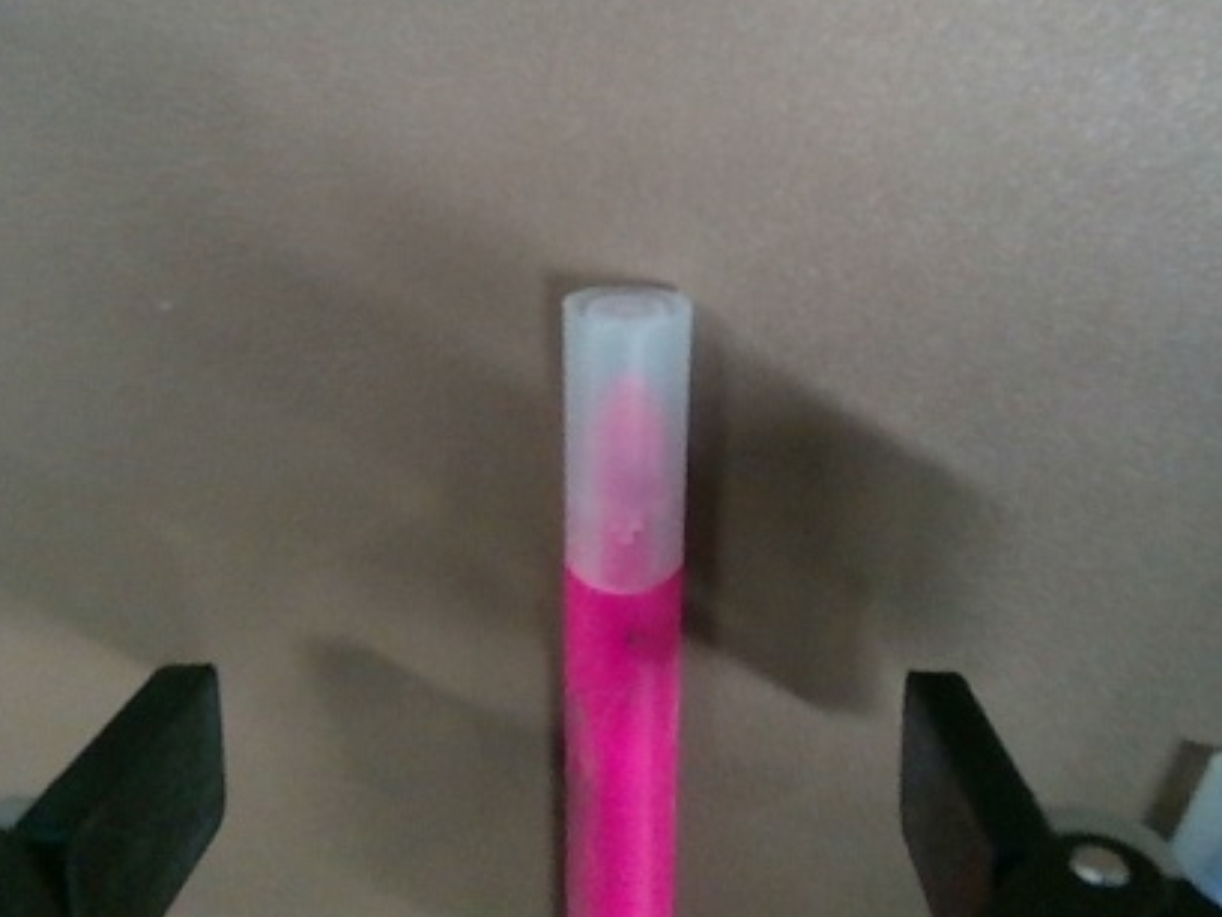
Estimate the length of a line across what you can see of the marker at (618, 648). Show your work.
Real size ~ 1.5 cm
Endpoints: (563, 648), (679, 648)
Size in pixels = 679 - 563 = 116 px
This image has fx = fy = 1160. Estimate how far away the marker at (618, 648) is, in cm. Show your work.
Depth = focal length * real size / size in pixels = 1160 * 1.5 / 116 = 15.0 cm
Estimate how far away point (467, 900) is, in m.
0.175
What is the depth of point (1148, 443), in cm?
14.3
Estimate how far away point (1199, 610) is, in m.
0.150
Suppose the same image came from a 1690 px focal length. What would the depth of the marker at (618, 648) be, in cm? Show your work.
Depth = focal length * real size / size in pixels = 1690 * 1.5 / 116 = 21.9 cm
